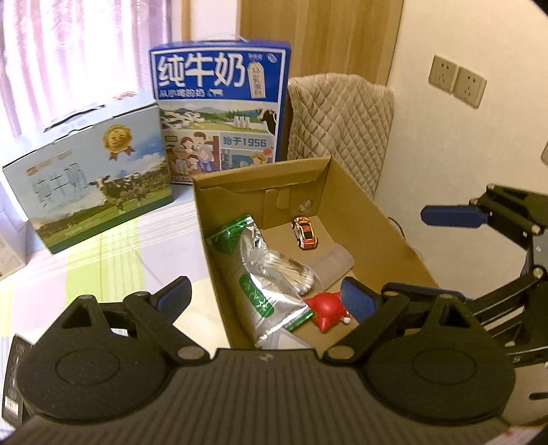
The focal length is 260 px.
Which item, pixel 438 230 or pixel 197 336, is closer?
pixel 197 336

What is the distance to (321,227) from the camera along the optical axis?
44.8cm

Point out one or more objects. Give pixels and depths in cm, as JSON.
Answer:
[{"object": "blue milk carton", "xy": [219, 112], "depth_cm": 39.6}, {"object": "red toy", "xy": [325, 308], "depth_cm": 29.9}, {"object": "open cardboard box", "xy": [369, 204], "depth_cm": 31.7}, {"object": "light-blue milk case", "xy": [92, 174], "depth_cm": 32.8}, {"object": "quilted beige cover", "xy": [338, 127], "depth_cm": 60.7}, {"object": "small toy car", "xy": [305, 234], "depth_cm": 40.8}]

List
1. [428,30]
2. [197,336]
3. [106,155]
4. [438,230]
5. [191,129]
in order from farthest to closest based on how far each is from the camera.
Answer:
1. [438,230]
2. [428,30]
3. [191,129]
4. [106,155]
5. [197,336]

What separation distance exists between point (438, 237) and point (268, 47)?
2.389ft

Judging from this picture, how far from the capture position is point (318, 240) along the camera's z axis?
42.5 cm

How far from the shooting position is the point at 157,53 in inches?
12.63

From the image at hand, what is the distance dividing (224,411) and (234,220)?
1.193ft

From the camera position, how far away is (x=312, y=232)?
0.41m

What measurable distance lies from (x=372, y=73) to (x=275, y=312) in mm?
686

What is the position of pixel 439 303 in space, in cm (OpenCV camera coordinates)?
(6.9, 3.4, 8.2)

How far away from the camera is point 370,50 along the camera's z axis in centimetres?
55.7

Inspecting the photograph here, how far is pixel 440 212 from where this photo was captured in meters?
0.17

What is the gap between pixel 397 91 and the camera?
2.143 feet

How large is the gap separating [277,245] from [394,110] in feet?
2.02

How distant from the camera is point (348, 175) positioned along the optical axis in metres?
0.34

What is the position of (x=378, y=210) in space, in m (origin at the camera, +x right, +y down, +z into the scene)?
(0.140, -0.010, 0.299)

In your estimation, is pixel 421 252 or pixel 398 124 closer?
pixel 398 124
